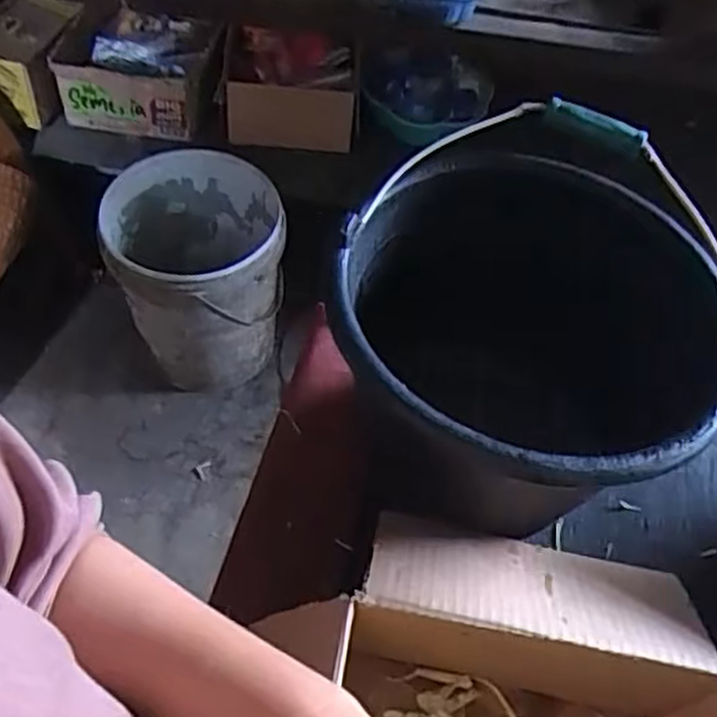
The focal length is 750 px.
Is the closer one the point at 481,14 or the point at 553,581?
the point at 553,581

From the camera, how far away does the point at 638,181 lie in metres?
0.571

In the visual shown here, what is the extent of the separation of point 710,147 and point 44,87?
1.205m

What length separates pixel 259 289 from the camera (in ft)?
4.187

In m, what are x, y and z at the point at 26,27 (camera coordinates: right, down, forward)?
(-0.610, -0.608, 1.386)

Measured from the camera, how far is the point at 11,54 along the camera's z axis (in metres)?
1.336

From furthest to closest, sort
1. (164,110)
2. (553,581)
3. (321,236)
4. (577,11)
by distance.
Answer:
1. (577,11)
2. (321,236)
3. (164,110)
4. (553,581)

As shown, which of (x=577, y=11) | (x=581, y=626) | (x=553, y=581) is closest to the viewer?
(x=581, y=626)

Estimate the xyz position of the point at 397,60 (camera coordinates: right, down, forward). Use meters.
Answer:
(0.072, -0.553, 1.402)

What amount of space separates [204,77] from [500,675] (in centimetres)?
118.4

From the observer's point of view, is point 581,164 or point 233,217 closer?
point 581,164

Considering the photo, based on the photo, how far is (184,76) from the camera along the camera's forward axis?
1.388 m

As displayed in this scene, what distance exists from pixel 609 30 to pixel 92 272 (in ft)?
4.947

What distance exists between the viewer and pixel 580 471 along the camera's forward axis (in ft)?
1.434

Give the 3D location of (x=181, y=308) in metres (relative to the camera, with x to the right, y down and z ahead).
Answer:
(-0.291, -0.082, 1.241)

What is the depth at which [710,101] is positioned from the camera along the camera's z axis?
4.131ft

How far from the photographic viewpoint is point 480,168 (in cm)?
59.6

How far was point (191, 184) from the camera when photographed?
4.523 feet

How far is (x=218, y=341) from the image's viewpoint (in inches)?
52.59

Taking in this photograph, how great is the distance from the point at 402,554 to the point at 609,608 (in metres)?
0.145

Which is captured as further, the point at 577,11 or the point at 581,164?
the point at 577,11

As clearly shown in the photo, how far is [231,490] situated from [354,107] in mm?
736

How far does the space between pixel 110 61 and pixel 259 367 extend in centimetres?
62.5
